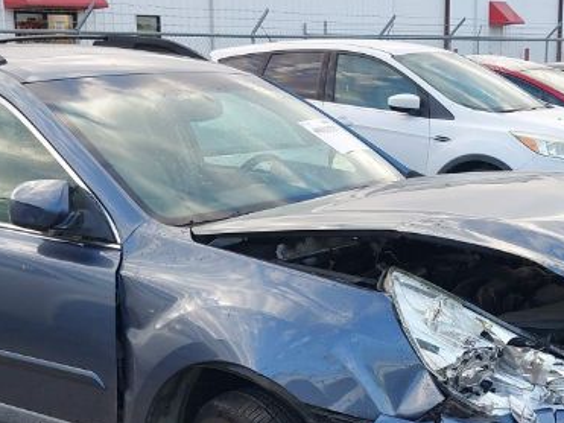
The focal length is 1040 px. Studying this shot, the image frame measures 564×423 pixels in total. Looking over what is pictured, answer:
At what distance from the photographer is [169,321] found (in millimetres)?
3056

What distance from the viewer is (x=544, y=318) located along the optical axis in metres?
3.02

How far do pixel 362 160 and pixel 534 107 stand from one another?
5.41m

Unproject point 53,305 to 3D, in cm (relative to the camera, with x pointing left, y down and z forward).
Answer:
(74, 30, 333)

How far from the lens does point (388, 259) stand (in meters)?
3.21

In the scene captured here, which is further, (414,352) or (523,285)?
(523,285)

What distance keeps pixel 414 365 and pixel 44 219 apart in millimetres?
1260

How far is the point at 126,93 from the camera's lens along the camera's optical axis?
12.9 ft

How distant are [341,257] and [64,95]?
1.22 metres

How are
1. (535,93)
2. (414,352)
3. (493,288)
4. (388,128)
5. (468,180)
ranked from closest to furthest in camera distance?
(414,352) → (493,288) → (468,180) → (388,128) → (535,93)

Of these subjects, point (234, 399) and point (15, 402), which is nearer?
point (234, 399)

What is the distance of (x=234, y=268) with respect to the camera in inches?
120

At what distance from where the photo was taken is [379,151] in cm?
453

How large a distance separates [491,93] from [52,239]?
256 inches

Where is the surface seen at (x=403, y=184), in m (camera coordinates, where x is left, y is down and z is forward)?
(-0.44, -0.09, 3.83)

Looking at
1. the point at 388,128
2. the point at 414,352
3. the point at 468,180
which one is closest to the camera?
the point at 414,352

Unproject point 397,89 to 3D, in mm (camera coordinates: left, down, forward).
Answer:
(-984, -1035, 9076)

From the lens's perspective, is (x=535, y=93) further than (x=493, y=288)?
Yes

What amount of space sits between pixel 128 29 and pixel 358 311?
74.8 feet

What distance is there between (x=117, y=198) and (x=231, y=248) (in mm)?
458

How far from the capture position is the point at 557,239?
2.95 metres

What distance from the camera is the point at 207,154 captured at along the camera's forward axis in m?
3.82

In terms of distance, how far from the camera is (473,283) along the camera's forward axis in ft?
10.6
